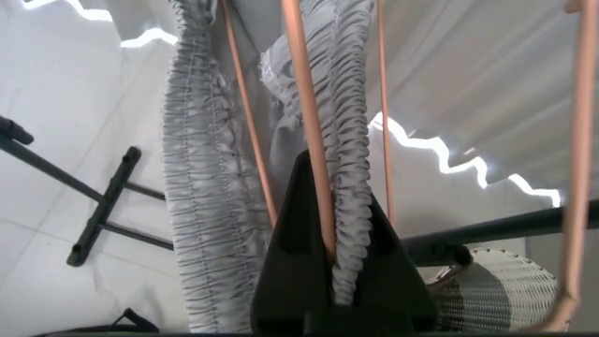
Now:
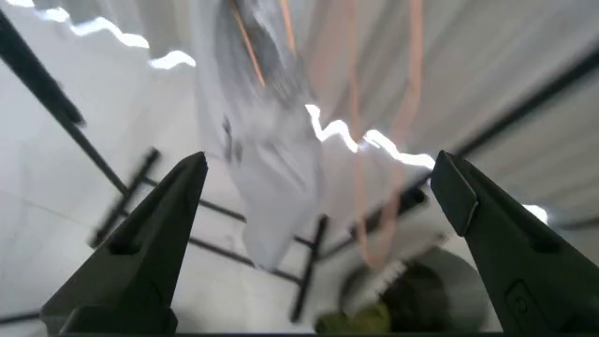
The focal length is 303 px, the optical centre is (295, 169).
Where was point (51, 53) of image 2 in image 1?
out of view
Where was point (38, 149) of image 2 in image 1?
out of view
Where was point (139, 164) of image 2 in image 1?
[119, 168]
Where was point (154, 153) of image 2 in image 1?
[135, 153]
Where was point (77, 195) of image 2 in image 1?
[49, 205]
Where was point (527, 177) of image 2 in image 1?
[548, 162]
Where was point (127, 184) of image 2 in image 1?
[107, 193]
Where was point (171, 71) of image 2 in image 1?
[144, 49]
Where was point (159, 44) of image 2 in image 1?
[132, 22]
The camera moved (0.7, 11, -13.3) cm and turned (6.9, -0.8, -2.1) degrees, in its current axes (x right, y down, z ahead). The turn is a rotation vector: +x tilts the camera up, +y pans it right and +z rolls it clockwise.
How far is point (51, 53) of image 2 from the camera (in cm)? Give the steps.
Match in image 1: out of view, so can't triangulate
Depth ~ 129.5 cm
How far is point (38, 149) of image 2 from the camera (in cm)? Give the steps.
Match in image 1: out of view, so can't triangulate
Depth ~ 112.2 cm
